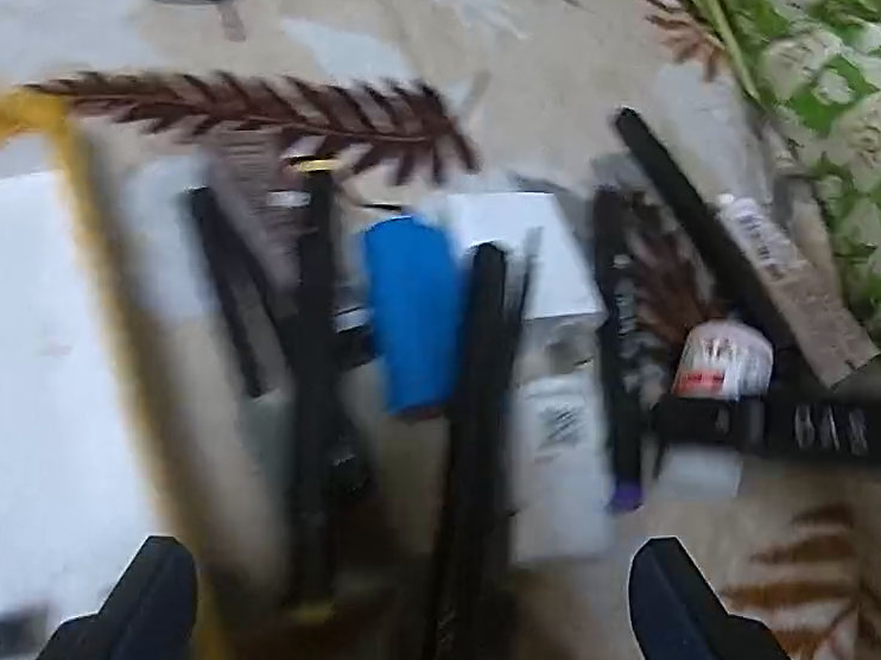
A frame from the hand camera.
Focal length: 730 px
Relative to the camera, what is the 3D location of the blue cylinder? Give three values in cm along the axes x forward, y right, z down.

(23.3, -0.1, -0.9)

